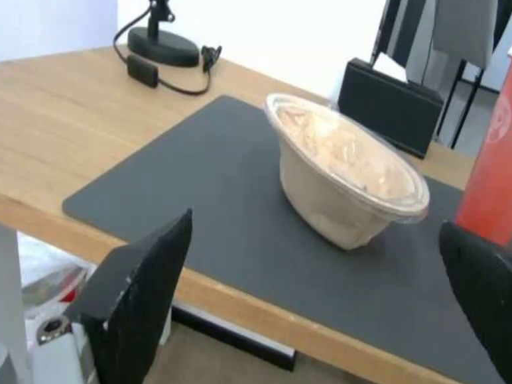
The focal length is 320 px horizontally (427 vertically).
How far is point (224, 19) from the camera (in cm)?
82.4
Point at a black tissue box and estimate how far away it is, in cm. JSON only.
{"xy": [401, 111], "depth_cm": 63.8}
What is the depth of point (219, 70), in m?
0.714
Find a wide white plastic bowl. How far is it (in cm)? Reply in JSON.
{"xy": [337, 207], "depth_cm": 28.7}
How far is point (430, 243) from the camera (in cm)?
38.5
